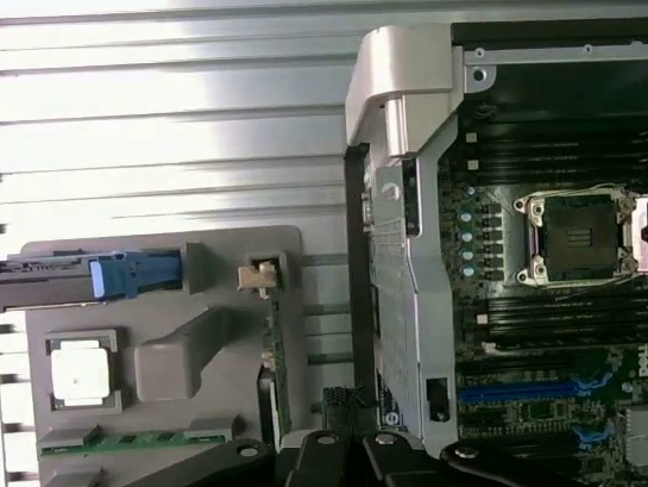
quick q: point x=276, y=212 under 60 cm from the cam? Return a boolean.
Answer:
True
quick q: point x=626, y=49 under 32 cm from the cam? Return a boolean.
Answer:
True
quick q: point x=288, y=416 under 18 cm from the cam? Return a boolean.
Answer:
False
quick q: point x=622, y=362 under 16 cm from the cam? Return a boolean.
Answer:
False
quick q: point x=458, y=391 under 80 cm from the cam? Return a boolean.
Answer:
True
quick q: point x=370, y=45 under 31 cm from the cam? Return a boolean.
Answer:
True
